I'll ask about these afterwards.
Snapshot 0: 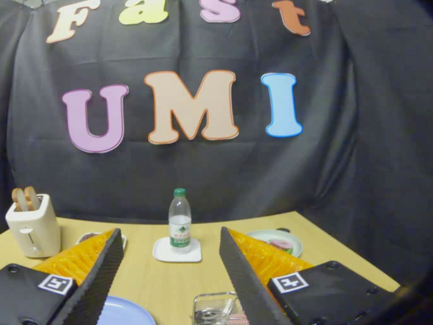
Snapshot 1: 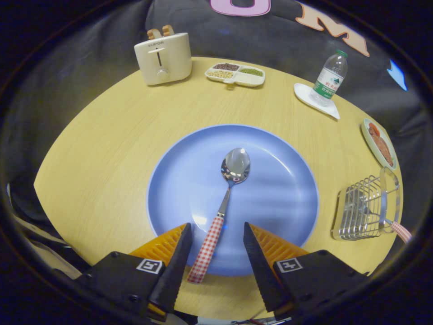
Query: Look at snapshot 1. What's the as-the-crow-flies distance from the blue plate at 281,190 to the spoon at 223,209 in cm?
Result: Approx. 8.4 centimetres.
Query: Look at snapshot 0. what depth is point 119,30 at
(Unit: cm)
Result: Approx. 71.9 centimetres.
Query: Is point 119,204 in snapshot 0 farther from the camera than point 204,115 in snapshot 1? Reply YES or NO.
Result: YES.
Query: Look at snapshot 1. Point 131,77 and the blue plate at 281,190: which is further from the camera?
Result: Point 131,77.
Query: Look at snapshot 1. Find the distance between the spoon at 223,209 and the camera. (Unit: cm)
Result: Approx. 15.7 centimetres.
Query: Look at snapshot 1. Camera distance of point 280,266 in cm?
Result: Approx. 5.7 centimetres.
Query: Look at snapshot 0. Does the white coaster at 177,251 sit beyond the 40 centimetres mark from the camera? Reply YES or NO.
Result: YES.
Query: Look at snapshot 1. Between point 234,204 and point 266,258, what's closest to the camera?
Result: Point 266,258.
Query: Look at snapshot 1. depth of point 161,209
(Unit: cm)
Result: Approx. 15.7 centimetres.
